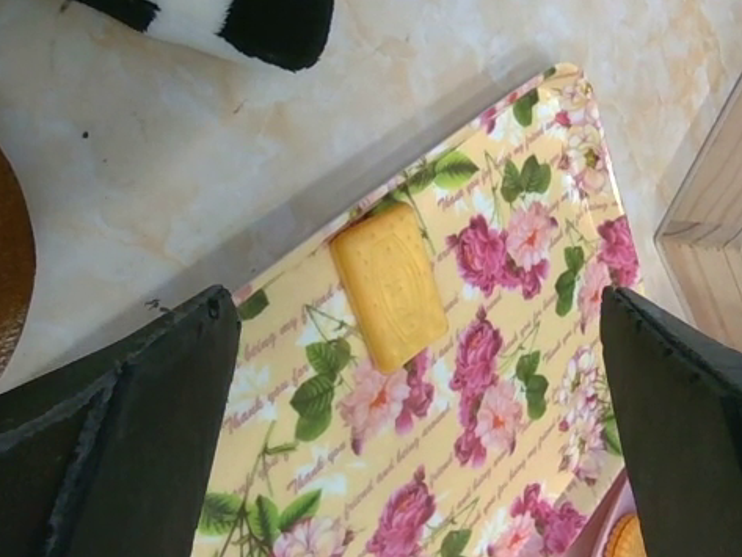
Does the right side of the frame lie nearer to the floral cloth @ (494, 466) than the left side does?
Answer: yes
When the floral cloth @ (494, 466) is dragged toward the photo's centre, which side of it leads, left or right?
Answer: left
